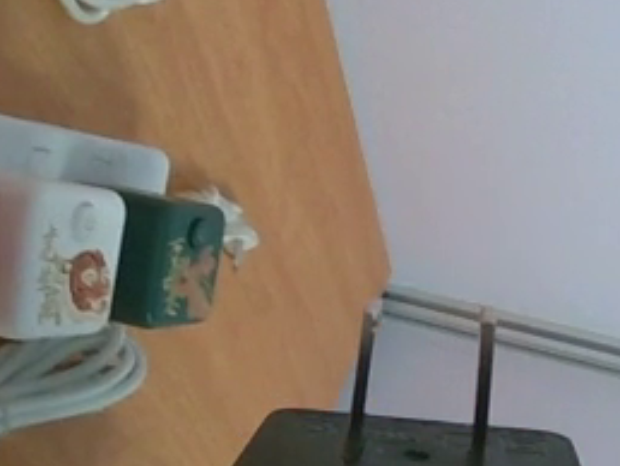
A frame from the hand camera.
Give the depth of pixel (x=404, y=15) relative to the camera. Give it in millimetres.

~688mm

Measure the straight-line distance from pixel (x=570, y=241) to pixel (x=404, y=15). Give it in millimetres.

~267mm

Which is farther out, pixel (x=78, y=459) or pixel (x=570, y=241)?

Pixel (x=570, y=241)

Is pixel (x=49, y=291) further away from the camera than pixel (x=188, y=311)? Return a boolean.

False

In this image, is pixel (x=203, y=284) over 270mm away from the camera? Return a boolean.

True

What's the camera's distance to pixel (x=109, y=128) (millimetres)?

~502mm

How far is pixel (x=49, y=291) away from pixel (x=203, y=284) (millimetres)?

~109mm

